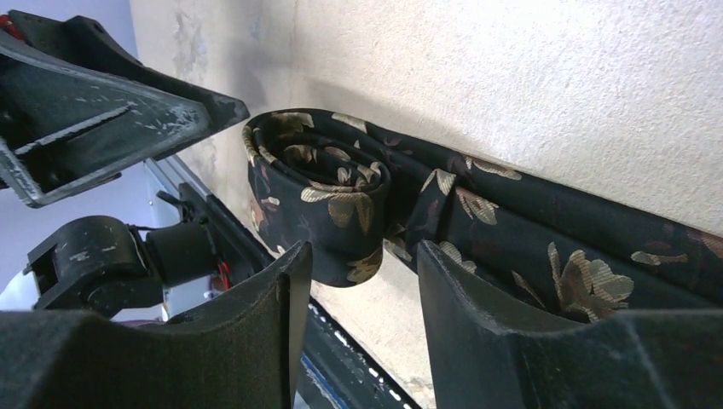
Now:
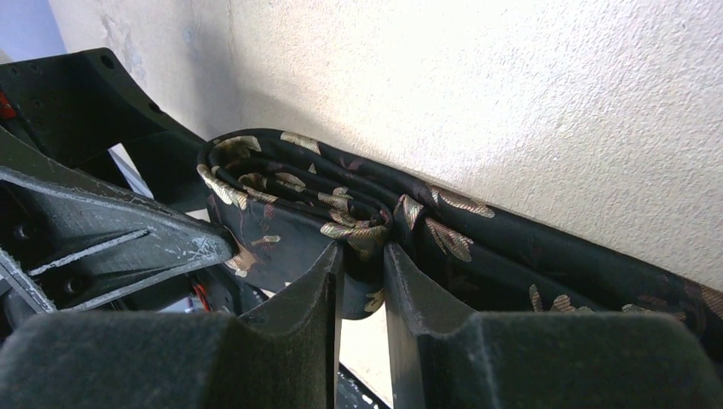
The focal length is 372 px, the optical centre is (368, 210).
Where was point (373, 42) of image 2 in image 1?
[417, 23]
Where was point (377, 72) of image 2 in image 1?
[418, 48]
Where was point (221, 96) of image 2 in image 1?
[275, 79]
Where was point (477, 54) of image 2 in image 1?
[503, 29]
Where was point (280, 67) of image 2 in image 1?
[333, 49]
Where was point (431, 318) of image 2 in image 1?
on the gripper
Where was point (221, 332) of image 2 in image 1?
on the gripper
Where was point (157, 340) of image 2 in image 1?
on the gripper
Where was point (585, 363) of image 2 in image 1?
on the gripper
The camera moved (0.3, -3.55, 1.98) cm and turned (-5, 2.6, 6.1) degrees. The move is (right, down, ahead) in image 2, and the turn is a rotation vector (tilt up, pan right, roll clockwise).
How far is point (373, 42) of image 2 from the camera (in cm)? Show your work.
Match in image 1: (417, 23)
Lens distortion: small
With the camera's turn undone = (417, 23) rotated by (5, -2.6, -6.1) degrees = (379, -22)
Parallax in y = -22 − 42 = -64 px
Pixels from centre = -22 − 210 = -232 px
Depth = (focal length × move down − pixels from centre × move ahead) / parallax = (372 × (-3.55) − (-232) × 1.98) / (-64) = (-1320.6 − (-459.36)) / (-64) = -861.24 / (-64) = 13.5 cm
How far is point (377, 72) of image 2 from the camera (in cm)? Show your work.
Match in image 1: (418, 48)
Lens distortion: small
With the camera's turn undone = (418, 48) rotated by (5, -2.6, -6.1) degrees = (383, 5)
Parallax in y = 5 − 72 = -67 px
Pixels from centre = 5 − 210 = -205 px
Depth = (focal length × move down − pixels from centre × move ahead) / parallax = (372 × (-3.55) − (-205) × 1.98) / (-67) = (-1320.6 − (-405.9)) / (-67) = -914.7 / (-67) = 13.7 cm
